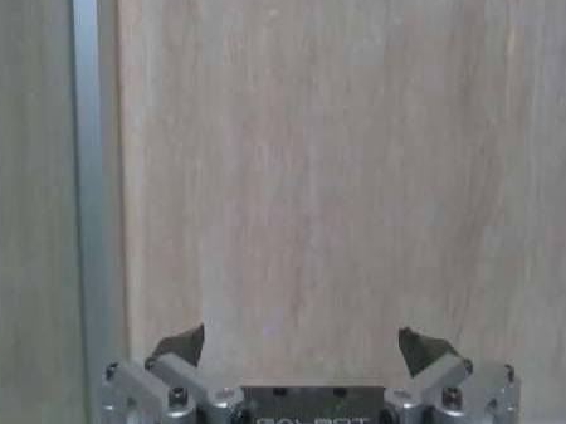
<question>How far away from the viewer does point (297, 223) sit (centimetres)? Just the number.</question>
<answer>43.4</answer>
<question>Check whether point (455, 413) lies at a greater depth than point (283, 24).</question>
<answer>no</answer>
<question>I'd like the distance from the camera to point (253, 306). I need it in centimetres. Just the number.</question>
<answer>43.9</answer>
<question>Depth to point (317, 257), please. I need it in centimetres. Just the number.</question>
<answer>43.5</answer>
